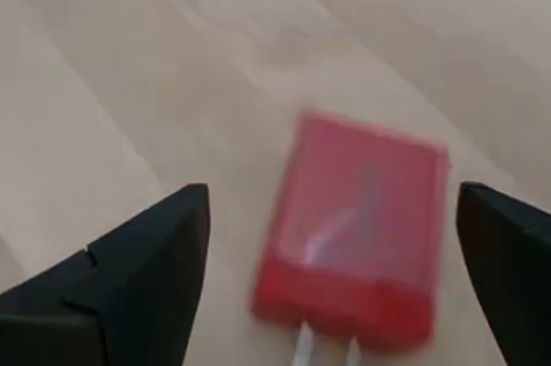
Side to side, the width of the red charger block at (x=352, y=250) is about 4.4cm.
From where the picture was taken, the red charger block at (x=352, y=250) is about 13.4cm away.
